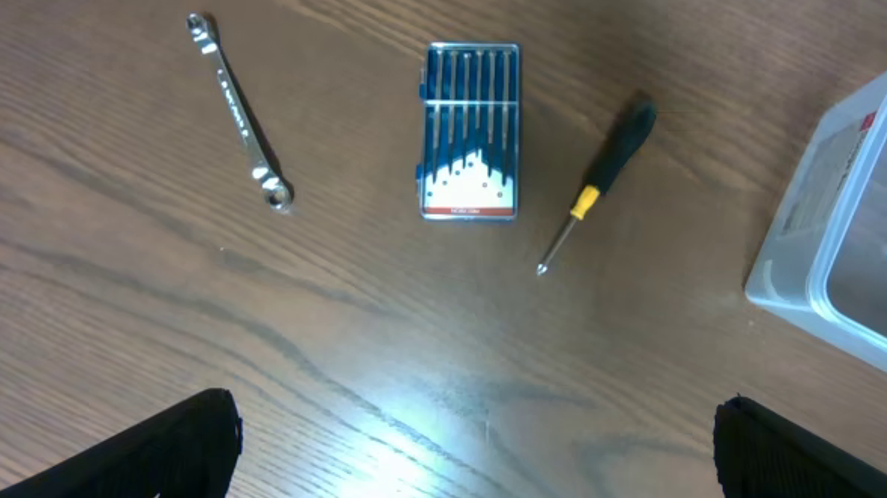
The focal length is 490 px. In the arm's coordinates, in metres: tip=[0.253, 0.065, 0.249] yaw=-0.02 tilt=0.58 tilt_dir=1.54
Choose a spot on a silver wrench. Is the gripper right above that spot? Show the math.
Silver wrench: at (275, 190)
Spot straight below the gripper: (474, 338)
Offset right in the picture ≈ -0.148 m
Offset up in the picture ≈ 0.107 m
Picture right, in the arm's axes = (cos(yaw), sin(yaw)) = (cos(-0.02), sin(-0.02)) = (1.000, -0.020)
Picture up, in the arm's axes = (-sin(yaw), cos(yaw)) = (0.020, 1.000)
Move = offset right · picture right + offset up · picture up = -0.148 · (1.000, -0.020) + 0.107 · (0.020, 1.000) = (-0.146, 0.110) m
Target = tip + move = (0.253, 0.065) + (-0.146, 0.110) = (0.107, 0.175) m
Distance to move = √((-0.146)² + 0.110²) = 0.183 m
Lined up (within 0.02 m)? 0.183 ≥ 0.02, so no
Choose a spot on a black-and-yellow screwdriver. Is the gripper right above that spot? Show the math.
Black-and-yellow screwdriver: at (628, 138)
Spot straight below the gripper: (474, 338)
Offset right in the picture ≈ 0.114 m
Offset up in the picture ≈ 0.148 m
Picture right, in the arm's axes = (cos(yaw), sin(yaw)) = (cos(-0.02), sin(-0.02)) = (1.000, -0.020)
Picture up, in the arm's axes = (-sin(yaw), cos(yaw)) = (0.020, 1.000)
Move = offset right · picture right + offset up · picture up = 0.114 · (1.000, -0.020) + 0.148 · (0.020, 1.000) = (0.117, 0.146) m
Target = tip + move = (0.253, 0.065) + (0.117, 0.146) = (0.370, 0.211) m
Distance to move = √(0.117² + 0.146²) = 0.187 m
Lined up (within 0.02 m)? 0.187 ≥ 0.02, so no
